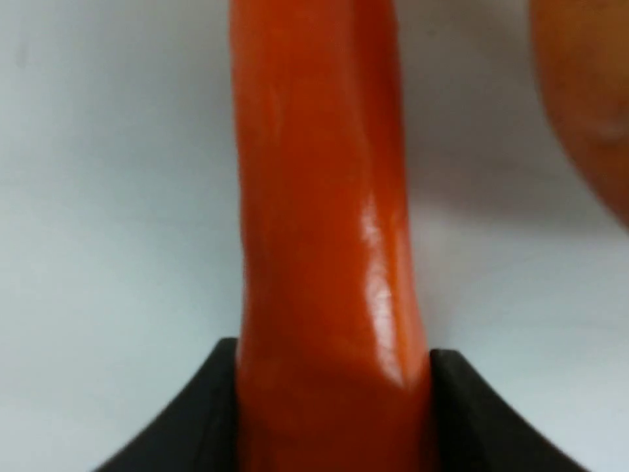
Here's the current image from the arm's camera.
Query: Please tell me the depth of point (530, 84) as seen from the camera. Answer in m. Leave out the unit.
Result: 0.10
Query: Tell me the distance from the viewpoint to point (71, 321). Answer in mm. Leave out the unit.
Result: 129
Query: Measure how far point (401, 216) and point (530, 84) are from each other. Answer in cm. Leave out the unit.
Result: 4
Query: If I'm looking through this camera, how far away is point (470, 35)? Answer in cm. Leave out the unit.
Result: 10
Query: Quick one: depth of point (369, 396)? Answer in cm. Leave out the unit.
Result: 9
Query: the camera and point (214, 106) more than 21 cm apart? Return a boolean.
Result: False
